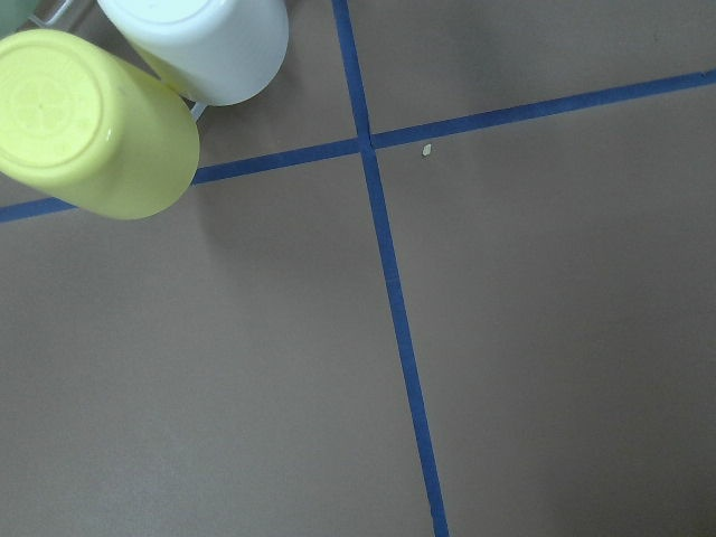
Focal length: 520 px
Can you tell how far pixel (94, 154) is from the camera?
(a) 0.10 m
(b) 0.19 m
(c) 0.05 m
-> (b) 0.19 m
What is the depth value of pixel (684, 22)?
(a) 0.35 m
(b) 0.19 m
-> (a) 0.35 m
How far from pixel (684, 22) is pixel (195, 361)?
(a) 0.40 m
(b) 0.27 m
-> (a) 0.40 m
